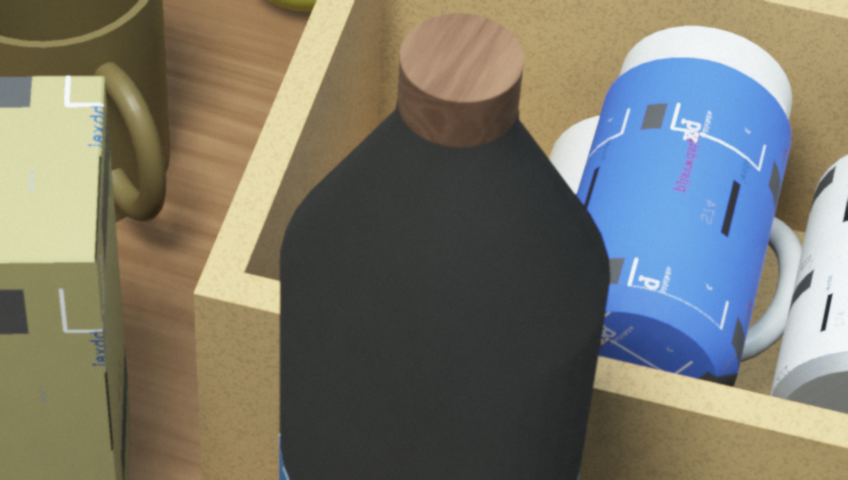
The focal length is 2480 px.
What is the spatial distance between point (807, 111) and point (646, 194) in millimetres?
142

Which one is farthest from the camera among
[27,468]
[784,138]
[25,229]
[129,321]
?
[129,321]

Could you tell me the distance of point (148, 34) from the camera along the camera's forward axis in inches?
35.93

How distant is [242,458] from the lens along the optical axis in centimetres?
85.5

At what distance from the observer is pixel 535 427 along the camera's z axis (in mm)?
653

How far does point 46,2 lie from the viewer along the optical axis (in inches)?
38.47

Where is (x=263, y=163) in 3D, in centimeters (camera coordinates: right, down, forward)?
(-5.4, -2.6, 83.0)

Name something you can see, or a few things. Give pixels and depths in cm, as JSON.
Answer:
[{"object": "jar", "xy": [687, 197], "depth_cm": 80.7}]

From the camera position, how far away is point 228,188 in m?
0.98

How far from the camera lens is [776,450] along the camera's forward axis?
0.78m

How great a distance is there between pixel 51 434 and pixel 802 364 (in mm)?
245

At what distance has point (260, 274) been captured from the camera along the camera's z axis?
82.7cm

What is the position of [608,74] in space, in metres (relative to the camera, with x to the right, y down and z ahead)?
(0.070, -0.063, 0.939)

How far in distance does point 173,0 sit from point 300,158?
220 mm

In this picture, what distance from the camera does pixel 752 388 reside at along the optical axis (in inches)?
36.41

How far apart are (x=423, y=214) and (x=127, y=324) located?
0.34m

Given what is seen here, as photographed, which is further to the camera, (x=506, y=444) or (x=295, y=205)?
(x=295, y=205)
